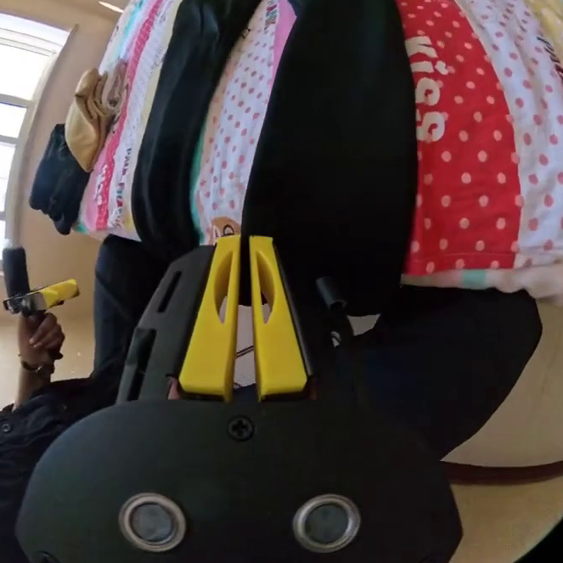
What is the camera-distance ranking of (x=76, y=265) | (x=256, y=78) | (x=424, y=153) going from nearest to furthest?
(x=424, y=153) < (x=256, y=78) < (x=76, y=265)

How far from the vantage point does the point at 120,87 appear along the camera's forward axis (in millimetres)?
421

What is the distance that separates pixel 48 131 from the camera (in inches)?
29.85

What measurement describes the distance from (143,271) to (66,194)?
0.446 meters

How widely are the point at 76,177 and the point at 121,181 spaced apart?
376 mm

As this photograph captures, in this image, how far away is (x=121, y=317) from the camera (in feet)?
1.385

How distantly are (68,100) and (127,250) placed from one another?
4.635 ft

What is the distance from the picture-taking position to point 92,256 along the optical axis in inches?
49.56

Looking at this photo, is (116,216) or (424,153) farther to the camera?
(116,216)

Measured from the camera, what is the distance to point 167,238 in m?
0.289

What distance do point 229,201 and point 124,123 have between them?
1.405ft

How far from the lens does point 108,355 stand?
400 millimetres

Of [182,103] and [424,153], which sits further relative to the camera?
[182,103]

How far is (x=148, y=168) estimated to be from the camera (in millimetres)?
262

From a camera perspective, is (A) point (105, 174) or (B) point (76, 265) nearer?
(A) point (105, 174)

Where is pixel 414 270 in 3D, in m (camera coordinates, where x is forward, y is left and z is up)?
(0.146, -0.088, 0.005)

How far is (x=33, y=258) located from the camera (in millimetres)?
923

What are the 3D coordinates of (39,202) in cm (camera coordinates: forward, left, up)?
(45.7, 74.6, 22.1)

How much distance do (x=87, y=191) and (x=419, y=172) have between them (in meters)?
0.790

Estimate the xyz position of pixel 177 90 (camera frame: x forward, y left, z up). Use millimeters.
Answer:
(234, 132, 258)

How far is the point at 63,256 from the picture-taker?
108.9 centimetres

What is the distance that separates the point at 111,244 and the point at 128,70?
1.665 feet

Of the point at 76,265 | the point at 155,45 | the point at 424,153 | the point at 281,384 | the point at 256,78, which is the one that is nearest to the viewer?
the point at 281,384
